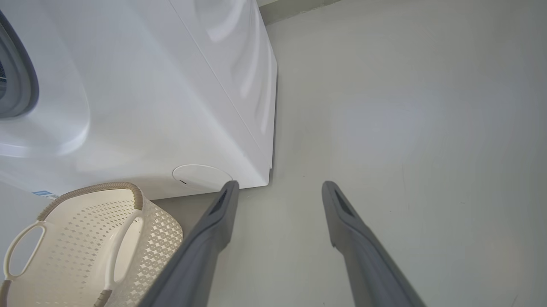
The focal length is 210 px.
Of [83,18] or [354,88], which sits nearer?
[83,18]

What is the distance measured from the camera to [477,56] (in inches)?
15.93

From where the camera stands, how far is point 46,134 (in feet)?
1.001

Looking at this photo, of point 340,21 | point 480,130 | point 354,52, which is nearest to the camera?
point 480,130

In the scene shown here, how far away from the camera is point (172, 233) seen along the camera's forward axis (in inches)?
14.45

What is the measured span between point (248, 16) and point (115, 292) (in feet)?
1.628

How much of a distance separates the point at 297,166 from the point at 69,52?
13.71 inches

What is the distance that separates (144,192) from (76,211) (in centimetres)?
14.7

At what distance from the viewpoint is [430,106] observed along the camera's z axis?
14.98 inches

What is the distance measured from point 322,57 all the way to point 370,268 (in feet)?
1.989

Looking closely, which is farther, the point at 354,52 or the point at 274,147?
the point at 354,52

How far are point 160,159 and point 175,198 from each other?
0.185 m

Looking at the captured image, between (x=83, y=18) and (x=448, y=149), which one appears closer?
(x=83, y=18)

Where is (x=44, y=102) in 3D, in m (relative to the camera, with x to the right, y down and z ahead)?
(-0.291, -0.064, 0.250)

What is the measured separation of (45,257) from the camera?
375 millimetres

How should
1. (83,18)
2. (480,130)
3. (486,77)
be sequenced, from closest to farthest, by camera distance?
(83,18), (480,130), (486,77)

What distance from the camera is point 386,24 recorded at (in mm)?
561

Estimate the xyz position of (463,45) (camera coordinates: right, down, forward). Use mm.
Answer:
(409, -231, 431)

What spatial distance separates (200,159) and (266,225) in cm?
16.0

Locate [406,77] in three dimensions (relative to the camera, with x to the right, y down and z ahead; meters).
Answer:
(0.281, -0.159, 0.437)

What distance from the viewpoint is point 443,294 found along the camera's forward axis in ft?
0.784

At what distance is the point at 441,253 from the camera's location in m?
0.261

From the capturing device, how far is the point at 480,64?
1.285ft
